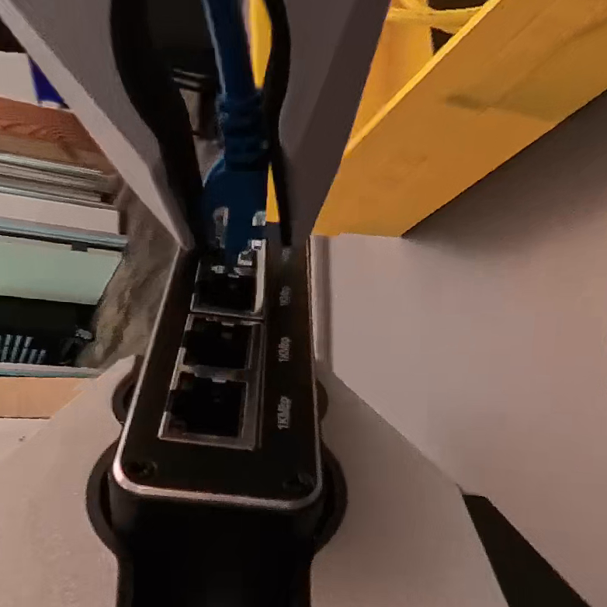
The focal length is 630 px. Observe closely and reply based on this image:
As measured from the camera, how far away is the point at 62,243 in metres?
4.278

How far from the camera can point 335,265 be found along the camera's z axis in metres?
0.539

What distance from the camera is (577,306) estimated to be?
0.334 meters

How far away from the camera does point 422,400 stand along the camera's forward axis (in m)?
0.417

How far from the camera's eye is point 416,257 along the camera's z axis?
45.0cm

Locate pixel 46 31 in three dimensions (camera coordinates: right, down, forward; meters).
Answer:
(-0.038, -0.038, 0.095)

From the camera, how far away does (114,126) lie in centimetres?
10.3

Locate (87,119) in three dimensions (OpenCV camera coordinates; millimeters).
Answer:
(-36, -29, 107)

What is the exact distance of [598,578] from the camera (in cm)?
29.1

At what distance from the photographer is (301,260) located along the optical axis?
0.126 m

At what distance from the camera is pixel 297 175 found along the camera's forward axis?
11.1 cm
